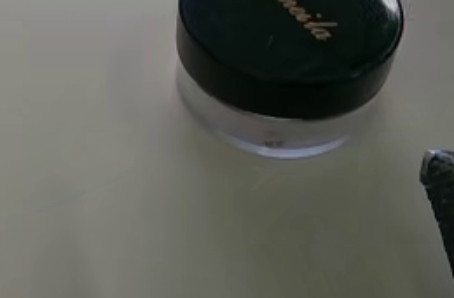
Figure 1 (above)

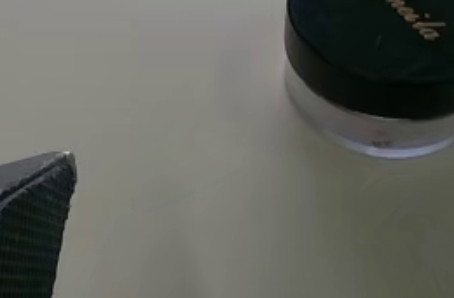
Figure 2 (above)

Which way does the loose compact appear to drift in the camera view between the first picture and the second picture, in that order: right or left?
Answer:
Right.
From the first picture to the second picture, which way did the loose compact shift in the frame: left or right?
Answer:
Right.
